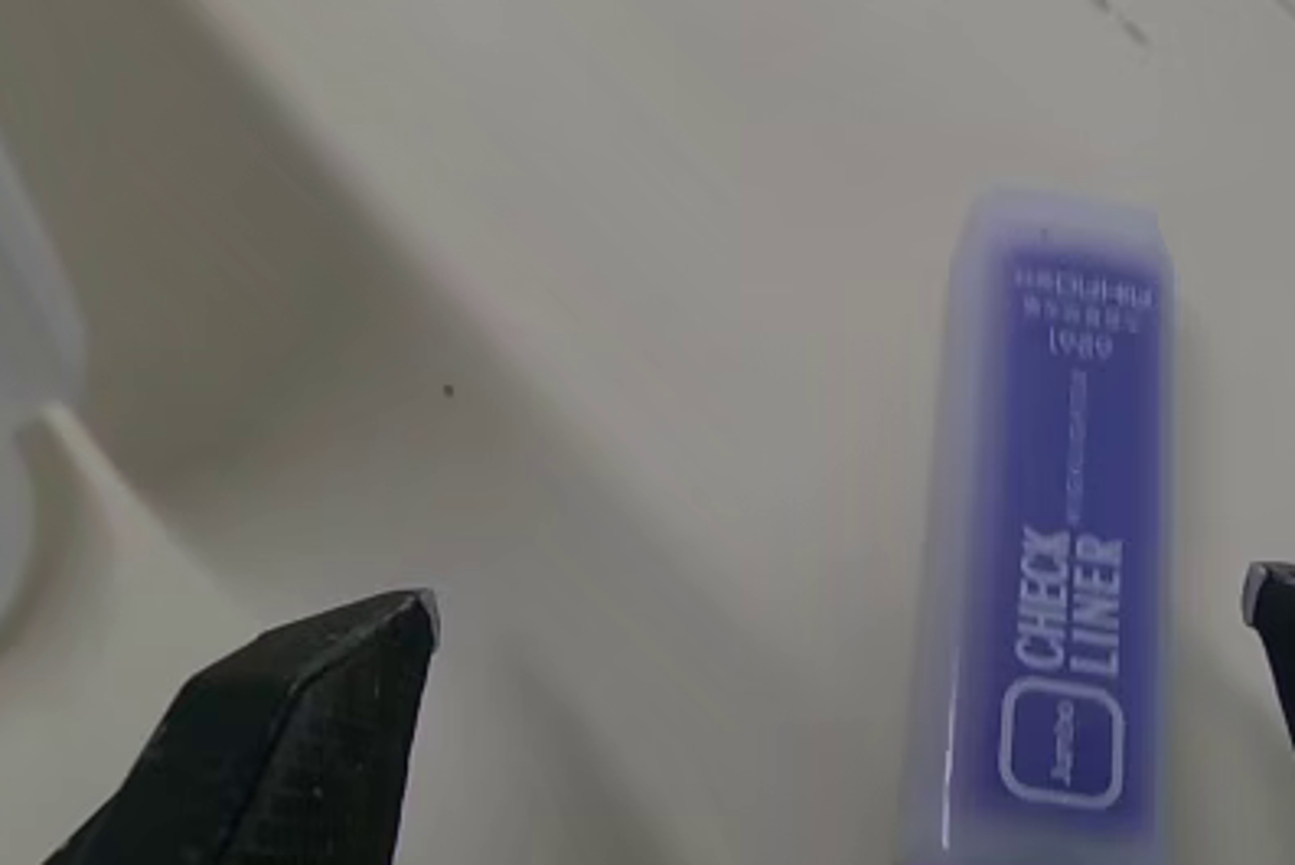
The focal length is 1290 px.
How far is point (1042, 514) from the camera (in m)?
0.135
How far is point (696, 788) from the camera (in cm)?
13.5
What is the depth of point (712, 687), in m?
0.140
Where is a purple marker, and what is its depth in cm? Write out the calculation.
Location: (1042, 847)
Opposite edges: (910, 732), (1161, 733)
Span in pixels = √((1161 - 910)² + (733 - 732)²) = 251 px
Physical span ≈ 2.5 cm
Depth = focal length × physical span / span in pixels = 1290 × 2.5 / 251 = 12.8 cm
